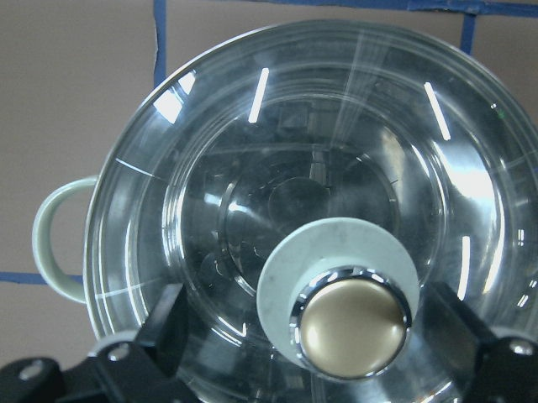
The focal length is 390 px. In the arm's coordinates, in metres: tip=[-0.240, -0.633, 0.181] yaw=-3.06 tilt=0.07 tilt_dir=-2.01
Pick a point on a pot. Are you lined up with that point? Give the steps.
Pot: at (356, 193)
Going straight down, the gripper lands at: (304, 295)
Offset right in the picture ≈ 0.050 m
Offset up in the picture ≈ 0.023 m
Picture right, in the arm's axes = (cos(yaw), sin(yaw)) = (cos(-3.06), sin(-3.06)) = (-0.997, -0.082)
Picture up, in the arm's axes = (-sin(yaw), cos(yaw)) = (0.082, -0.997)
Move = offset right × picture right + offset up × picture up = 0.050 × (-0.997, -0.082) + 0.023 × (0.082, -0.997) = (-0.048, -0.027) m
Goal = tip + move = (-0.240, -0.633) + (-0.048, -0.027) = (-0.288, -0.660) m
Length of the move = √((-0.048)² + (-0.027)²) = 0.055 m
Lined up (within 0.02 m)? 0.055 ≥ 0.02, so no
